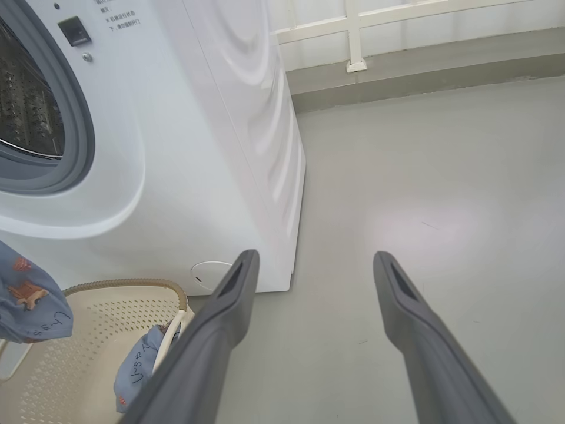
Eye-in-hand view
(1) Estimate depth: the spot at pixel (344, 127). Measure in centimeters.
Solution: 93.0
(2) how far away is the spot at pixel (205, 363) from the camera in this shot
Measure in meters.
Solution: 0.065
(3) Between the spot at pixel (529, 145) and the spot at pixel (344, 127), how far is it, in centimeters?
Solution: 49.9
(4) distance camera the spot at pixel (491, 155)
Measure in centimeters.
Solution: 65.7
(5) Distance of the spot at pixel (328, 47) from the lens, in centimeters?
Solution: 108.4
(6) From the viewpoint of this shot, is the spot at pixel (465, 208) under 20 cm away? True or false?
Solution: false
